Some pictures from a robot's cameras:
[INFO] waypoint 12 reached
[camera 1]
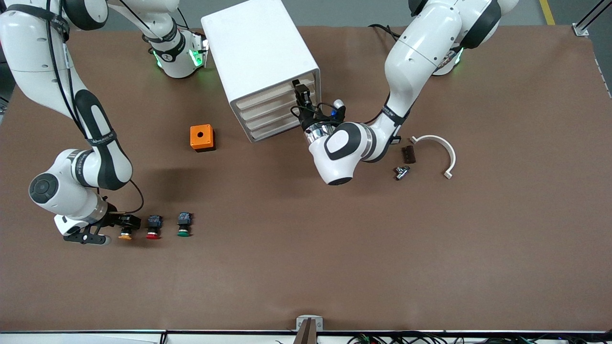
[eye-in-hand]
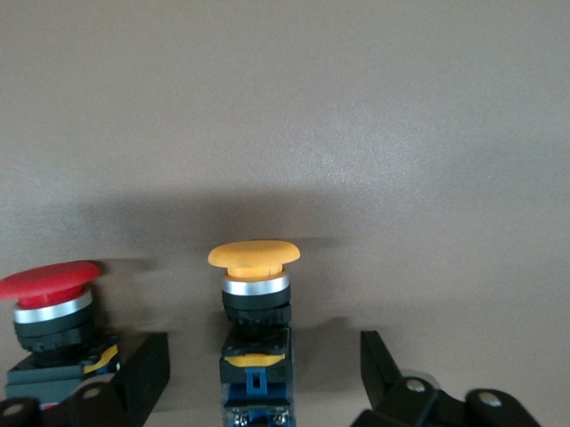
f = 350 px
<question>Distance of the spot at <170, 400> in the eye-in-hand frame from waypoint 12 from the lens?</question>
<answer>18 cm</answer>
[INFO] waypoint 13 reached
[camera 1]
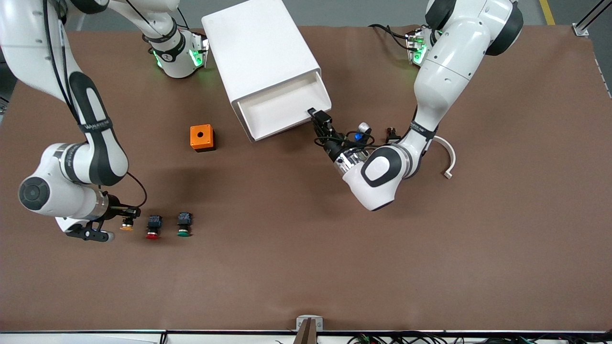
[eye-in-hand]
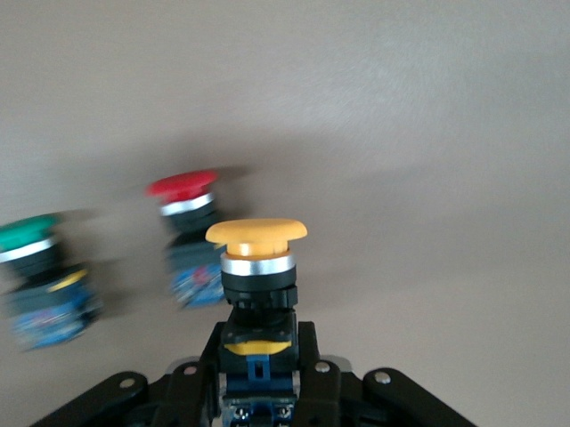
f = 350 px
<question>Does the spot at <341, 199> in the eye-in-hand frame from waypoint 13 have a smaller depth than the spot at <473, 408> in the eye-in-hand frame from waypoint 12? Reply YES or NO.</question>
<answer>NO</answer>
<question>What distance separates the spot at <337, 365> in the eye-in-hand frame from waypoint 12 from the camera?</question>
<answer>17 cm</answer>
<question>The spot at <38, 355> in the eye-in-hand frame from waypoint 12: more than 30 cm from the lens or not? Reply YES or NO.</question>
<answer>NO</answer>
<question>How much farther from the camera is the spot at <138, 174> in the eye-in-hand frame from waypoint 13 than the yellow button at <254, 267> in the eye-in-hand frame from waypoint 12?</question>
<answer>8 cm</answer>
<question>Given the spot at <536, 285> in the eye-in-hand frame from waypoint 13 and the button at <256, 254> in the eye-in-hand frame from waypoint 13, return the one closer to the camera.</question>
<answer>The button at <256, 254> in the eye-in-hand frame from waypoint 13</answer>
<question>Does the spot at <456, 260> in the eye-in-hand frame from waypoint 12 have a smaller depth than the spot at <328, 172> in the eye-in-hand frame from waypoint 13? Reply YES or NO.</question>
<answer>YES</answer>
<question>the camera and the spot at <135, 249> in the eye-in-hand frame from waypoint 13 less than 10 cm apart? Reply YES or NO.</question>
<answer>NO</answer>
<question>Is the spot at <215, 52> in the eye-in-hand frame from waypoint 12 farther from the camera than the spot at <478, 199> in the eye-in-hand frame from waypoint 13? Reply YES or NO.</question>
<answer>NO</answer>
